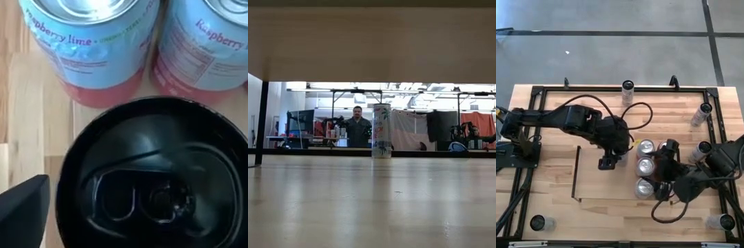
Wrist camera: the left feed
the point at x=112, y=201 or the point at x=114, y=76 farther away: the point at x=114, y=76
the black-top can at x=163, y=196 camera distance: 7.9 cm
range to the point at x=23, y=186: 9.2 cm
the point at x=173, y=91 distance from viewpoint: 21.0 cm
larger camera distance the point at x=29, y=55 or the point at x=38, y=19: the point at x=29, y=55
d(the point at x=38, y=19, the black-top can at x=163, y=196): 9.1 cm
distance from camera to the point at x=97, y=186: 7.9 cm
